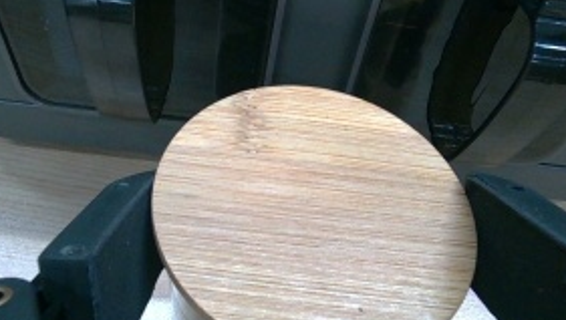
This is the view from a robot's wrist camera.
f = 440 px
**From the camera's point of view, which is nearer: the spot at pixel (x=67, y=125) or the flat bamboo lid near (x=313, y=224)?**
The flat bamboo lid near (x=313, y=224)

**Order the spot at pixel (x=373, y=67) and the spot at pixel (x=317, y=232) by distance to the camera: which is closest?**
The spot at pixel (x=317, y=232)

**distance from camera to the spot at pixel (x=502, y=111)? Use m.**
0.115 m

